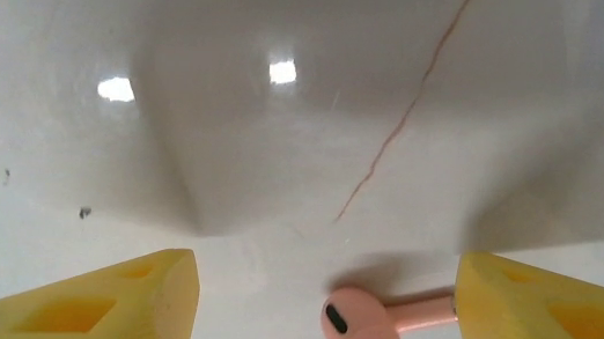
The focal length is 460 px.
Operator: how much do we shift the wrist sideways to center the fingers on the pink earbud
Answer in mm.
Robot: I need to move sideways to line up with the pink earbud, and the move is 8 mm to the right.
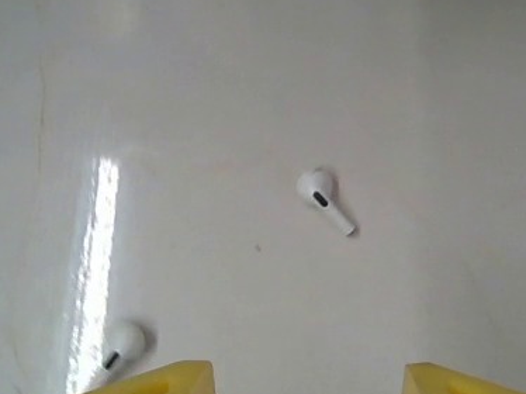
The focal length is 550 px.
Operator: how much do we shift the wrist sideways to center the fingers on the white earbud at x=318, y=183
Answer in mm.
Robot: I need to move sideways to line up with the white earbud at x=318, y=183, and the move is 5 mm to the right.
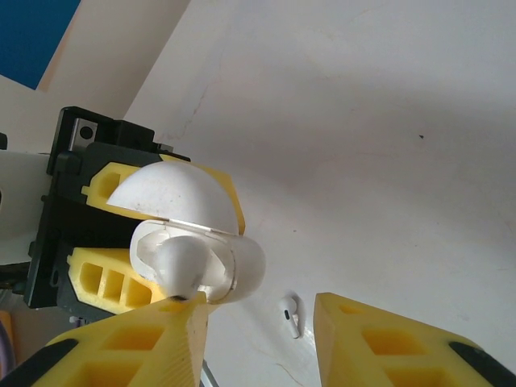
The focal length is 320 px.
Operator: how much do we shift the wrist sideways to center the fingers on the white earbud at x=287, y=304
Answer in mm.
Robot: I need to move sideways to line up with the white earbud at x=287, y=304, and the move is 23 mm to the right.
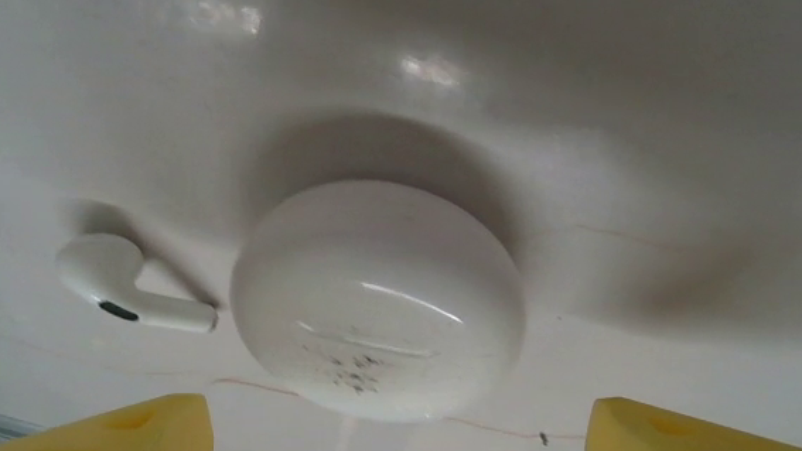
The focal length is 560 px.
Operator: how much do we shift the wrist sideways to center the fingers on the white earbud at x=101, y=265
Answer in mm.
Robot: I need to move sideways to line up with the white earbud at x=101, y=265, and the move is 57 mm to the left.
